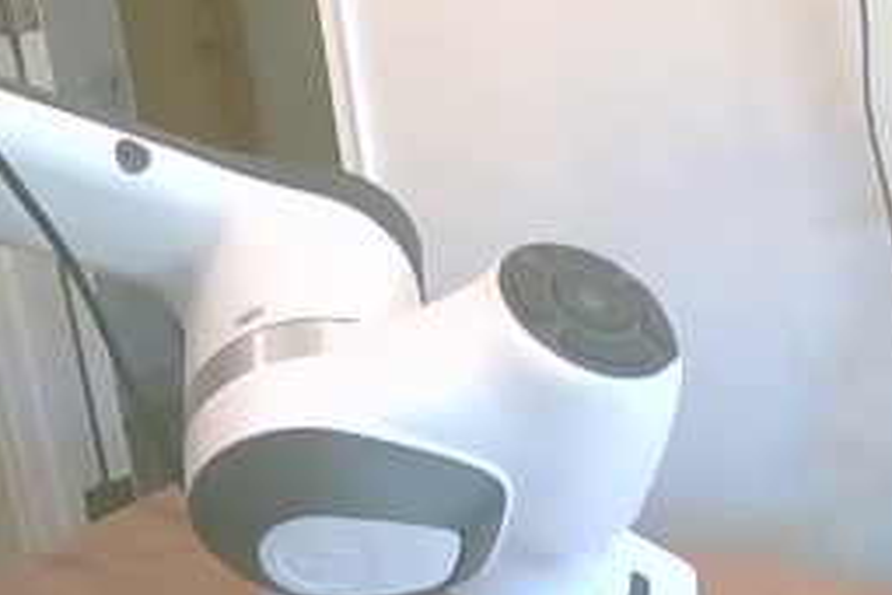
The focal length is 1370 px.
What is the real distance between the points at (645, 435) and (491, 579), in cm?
8.8
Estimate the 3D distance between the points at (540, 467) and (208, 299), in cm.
14.4
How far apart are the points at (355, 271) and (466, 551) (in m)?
0.11
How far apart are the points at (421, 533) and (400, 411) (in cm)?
4.3
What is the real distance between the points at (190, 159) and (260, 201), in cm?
3.1
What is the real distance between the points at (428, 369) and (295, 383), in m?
0.04
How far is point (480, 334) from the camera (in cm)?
46.1
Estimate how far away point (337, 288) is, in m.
0.50
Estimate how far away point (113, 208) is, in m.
0.51
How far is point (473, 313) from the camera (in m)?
0.47
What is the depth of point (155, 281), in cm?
54.8
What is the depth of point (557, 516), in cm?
48.8
